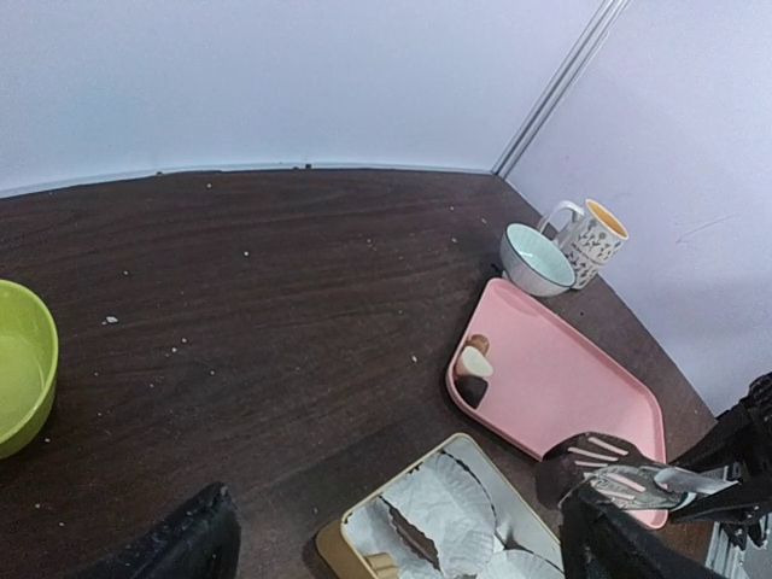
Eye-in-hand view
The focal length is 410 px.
For the fingers to line up with the tin located at (335,545), the hand should shift 34 millimeters to the left.
Measured in the wrist cam image, the tin located at (335,545)'s vertical distance from the end effector's aim line is 111 millimeters down.
In the gripper's forward direction, the gap from the tips to the tin located at (335,545) measures 56 millimeters.
